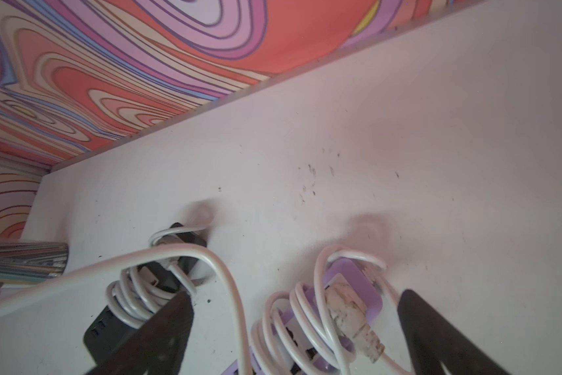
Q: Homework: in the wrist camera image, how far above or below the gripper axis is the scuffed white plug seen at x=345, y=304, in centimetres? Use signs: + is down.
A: 6.2
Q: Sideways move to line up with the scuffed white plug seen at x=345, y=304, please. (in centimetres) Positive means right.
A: 3.6
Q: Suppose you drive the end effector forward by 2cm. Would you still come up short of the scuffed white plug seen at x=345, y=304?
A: yes
